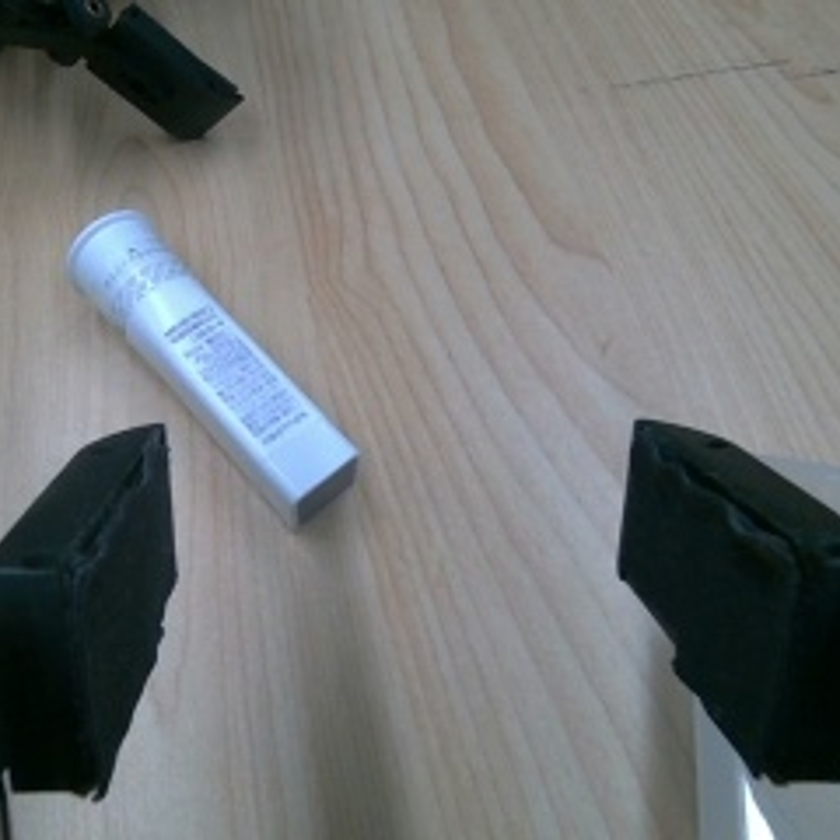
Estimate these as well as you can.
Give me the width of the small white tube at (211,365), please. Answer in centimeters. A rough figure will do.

~2 centimeters

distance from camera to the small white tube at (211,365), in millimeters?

~173 millimeters

